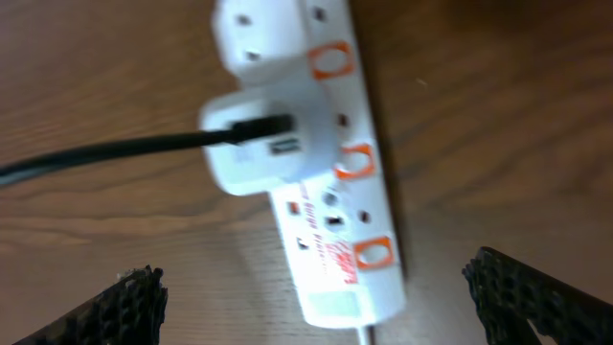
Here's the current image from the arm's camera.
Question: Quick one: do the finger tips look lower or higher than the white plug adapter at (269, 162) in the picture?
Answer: In the picture, the finger tips appear lower than the white plug adapter at (269, 162).

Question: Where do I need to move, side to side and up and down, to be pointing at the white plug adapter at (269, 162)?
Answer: It needs 1.6 cm left and 1.5 cm up.

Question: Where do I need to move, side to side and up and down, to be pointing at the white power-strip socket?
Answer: It needs 1.1 cm left and 6.8 cm up.

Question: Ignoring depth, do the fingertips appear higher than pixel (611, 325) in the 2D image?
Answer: Yes.

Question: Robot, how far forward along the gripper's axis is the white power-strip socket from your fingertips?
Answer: 9.9 cm from the fingertips.

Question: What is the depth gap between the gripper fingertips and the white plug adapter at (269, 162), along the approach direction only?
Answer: Estimated 6.1 cm.

